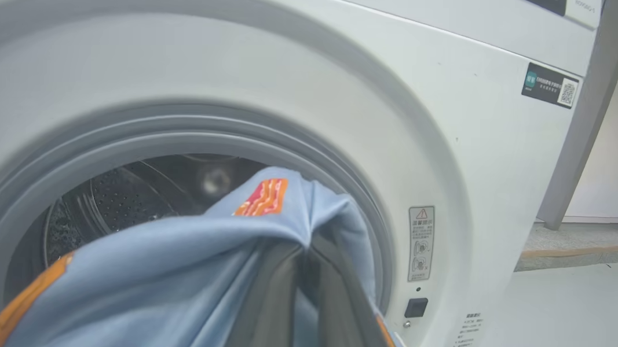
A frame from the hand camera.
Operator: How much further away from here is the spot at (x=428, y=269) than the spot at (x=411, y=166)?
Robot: 1.8 in
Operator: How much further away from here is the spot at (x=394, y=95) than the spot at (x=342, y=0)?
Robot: 1.2 in
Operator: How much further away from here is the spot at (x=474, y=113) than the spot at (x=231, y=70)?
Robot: 1.9 in
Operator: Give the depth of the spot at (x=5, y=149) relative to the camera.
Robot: 6.1 in
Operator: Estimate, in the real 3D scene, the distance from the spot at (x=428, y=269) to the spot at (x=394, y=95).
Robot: 7.1 in
